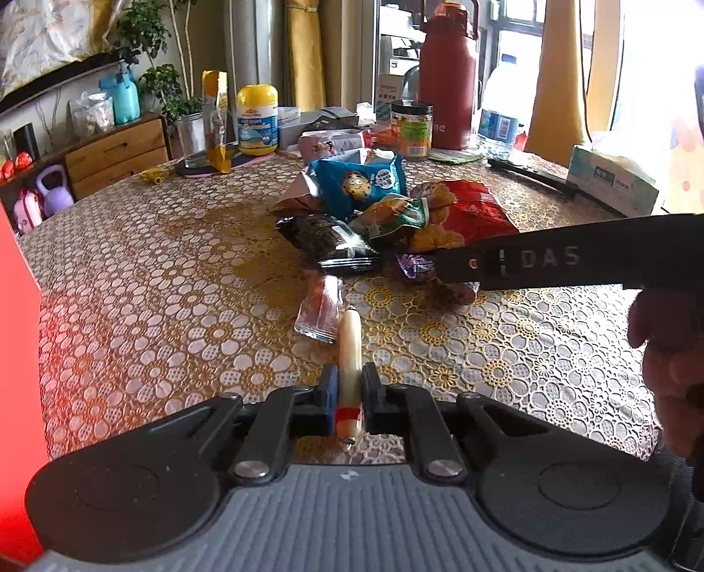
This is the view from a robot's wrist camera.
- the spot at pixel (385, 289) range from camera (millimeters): 223
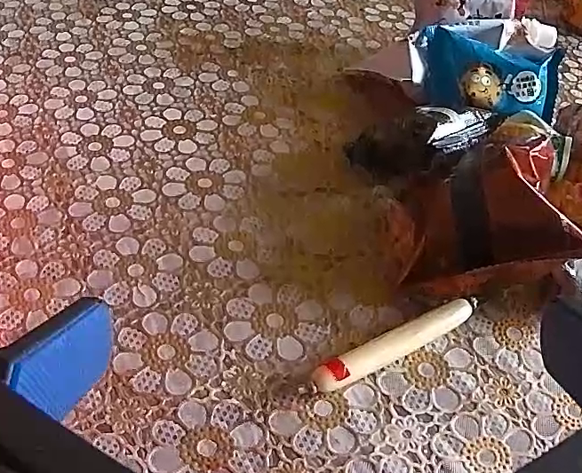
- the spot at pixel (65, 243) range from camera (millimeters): 294
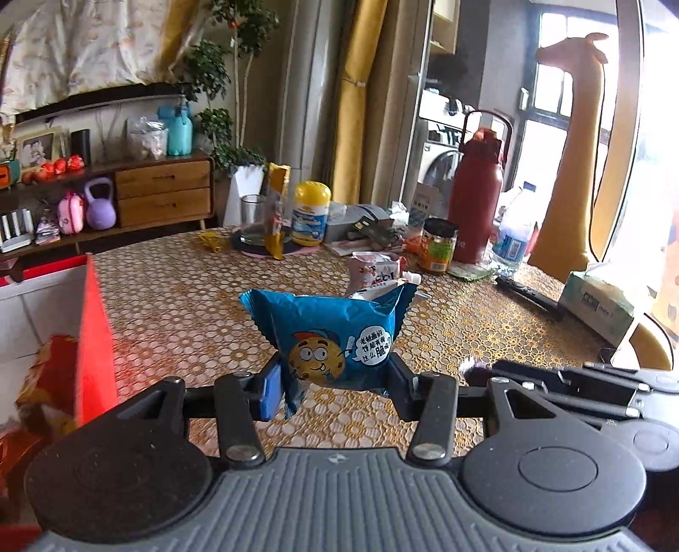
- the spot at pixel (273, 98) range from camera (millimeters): 1534
